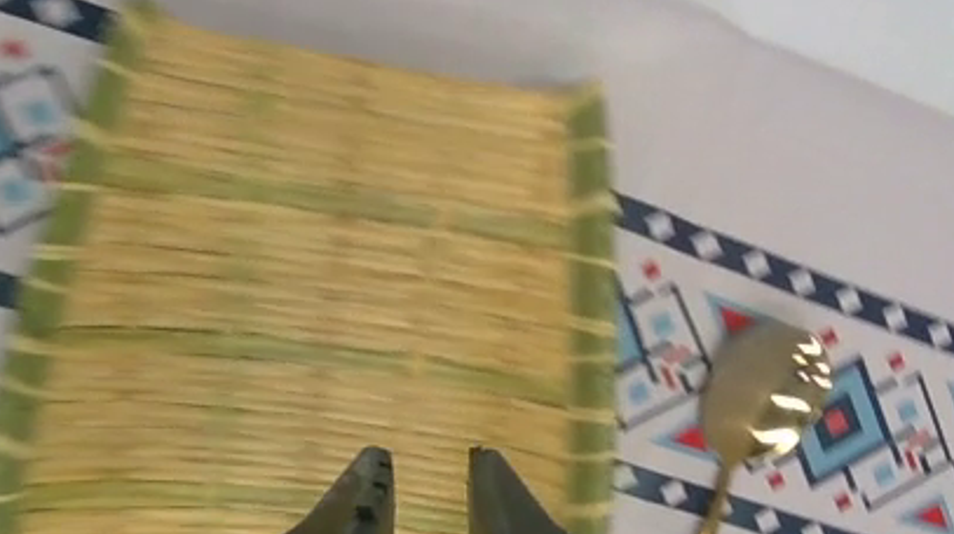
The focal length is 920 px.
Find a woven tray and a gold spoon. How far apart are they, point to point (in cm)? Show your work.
Woven tray: at (308, 258), depth ≈ 25.1 cm
Gold spoon: at (767, 394), depth ≈ 27.5 cm
Difference in the image plane ≈ 14.0 cm
Depth difference = 27.5 − 25.1 = 2.4 cm
Straight-line distance = √(difference in the image plane² + depth difference²) = √(14.0² + 2.4²) = 14.2 cm
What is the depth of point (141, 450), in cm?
25.5
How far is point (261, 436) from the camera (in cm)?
26.3
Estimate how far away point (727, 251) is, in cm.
28.9
